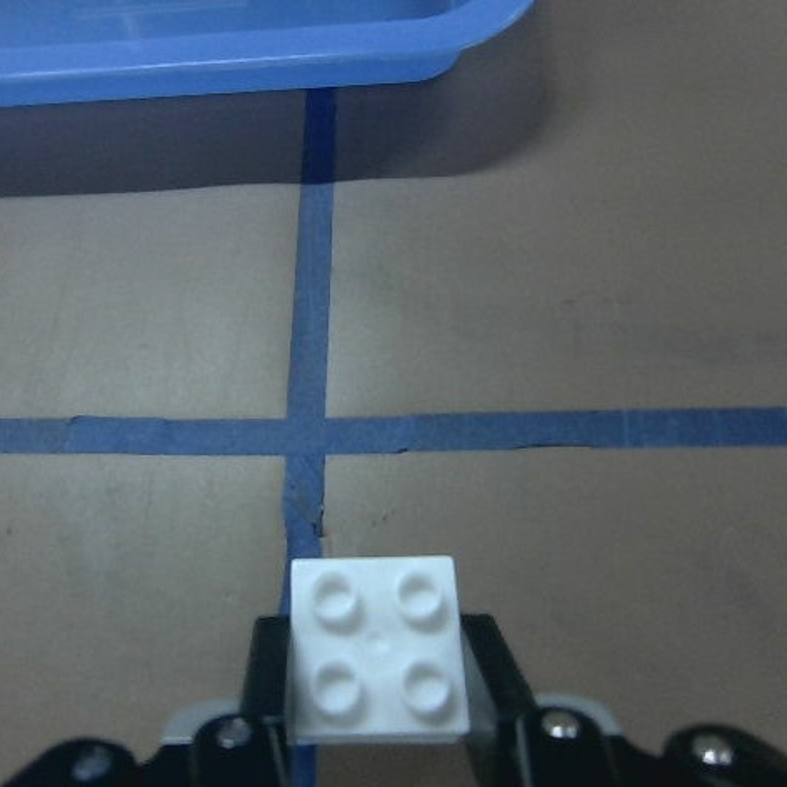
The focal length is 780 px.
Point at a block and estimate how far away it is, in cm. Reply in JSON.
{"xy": [377, 677], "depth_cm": 14.2}
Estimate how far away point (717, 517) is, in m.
0.173
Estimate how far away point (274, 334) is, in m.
0.210
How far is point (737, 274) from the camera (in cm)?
20.1
